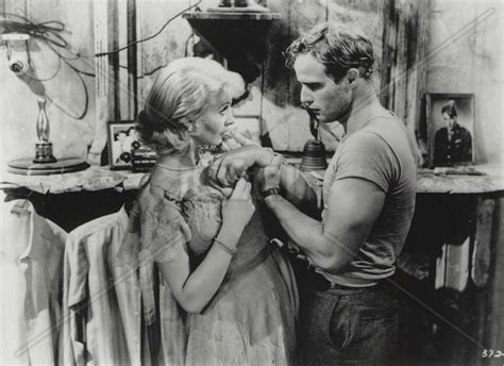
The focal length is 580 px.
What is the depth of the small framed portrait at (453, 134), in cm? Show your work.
Opposite edges: (450, 93), (450, 165)
Actual size ~ 27.2 cm
Size in the image = 165 - 93 = 72 px
Depth = focal length * actual size / size in the image = 580 * 27.2 / 72 = 219.1 cm
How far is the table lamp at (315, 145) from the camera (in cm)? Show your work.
Opposite edges: (309, 108), (303, 171)
Actual size ~ 22.2 cm
Size in the image = sqrt((309 - 303)**2 + (171 - 108)**2) = 63 px
Depth = focal length * actual size / size in the image = 580 * 22.2 / 63 = 204.4 cm
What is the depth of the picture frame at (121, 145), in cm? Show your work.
Opposite edges: (123, 121), (124, 169)
Actual size ~ 16.4 cm
Size in the image = sqrt((124 - 123)**2 + (169 - 121)**2) = 48 px
Depth = focal length * actual size / size in the image = 580 * 16.4 / 48 = 198.2 cm
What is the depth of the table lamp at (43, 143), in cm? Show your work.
Opposite edges: (7, 165), (90, 165)
Actual size ~ 27.4 cm
Size in the image = 90 - 7 = 83 px
Depth = focal length * actual size / size in the image = 580 * 27.4 / 83 = 191.5 cm
